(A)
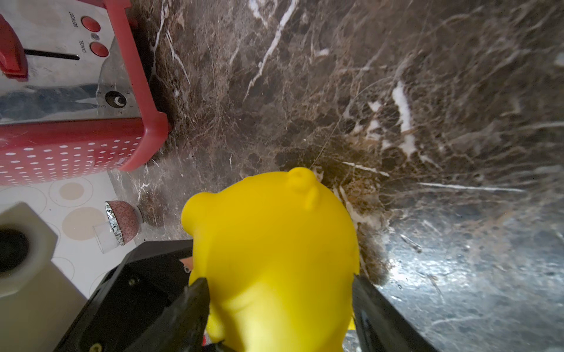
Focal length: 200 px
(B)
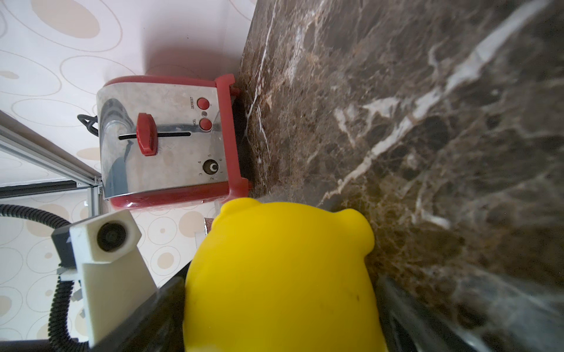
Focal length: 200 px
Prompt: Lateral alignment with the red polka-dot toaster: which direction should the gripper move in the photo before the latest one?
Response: left

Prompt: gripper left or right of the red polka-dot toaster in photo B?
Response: right

